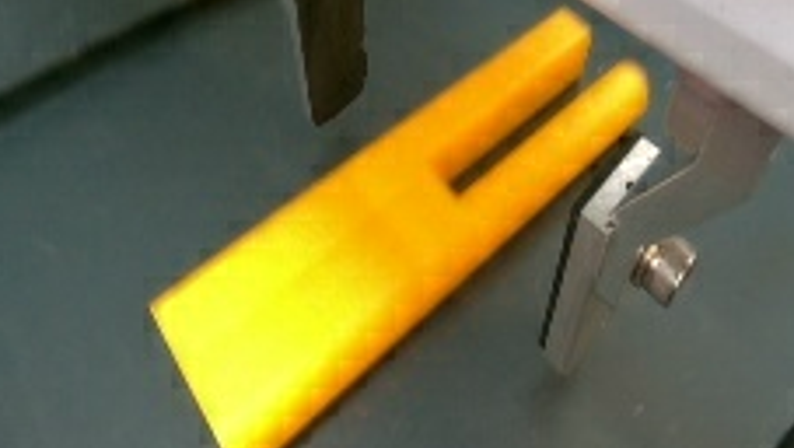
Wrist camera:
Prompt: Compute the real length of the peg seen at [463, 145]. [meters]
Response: 0.148

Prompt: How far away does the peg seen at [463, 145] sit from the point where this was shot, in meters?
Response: 0.160

